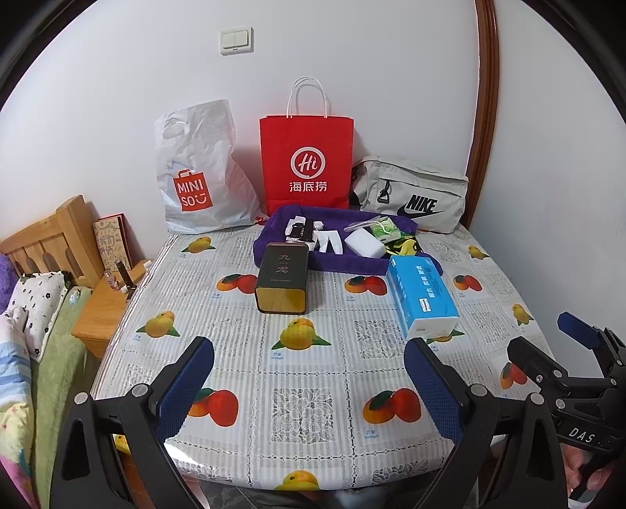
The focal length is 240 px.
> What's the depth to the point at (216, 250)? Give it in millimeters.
around 527 mm
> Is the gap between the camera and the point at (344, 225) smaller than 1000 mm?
yes
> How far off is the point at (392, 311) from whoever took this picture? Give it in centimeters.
around 40.8 cm
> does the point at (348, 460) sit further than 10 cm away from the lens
yes
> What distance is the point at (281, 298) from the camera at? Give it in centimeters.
around 37.2 cm
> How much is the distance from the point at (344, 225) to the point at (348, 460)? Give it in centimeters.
around 52.4 cm
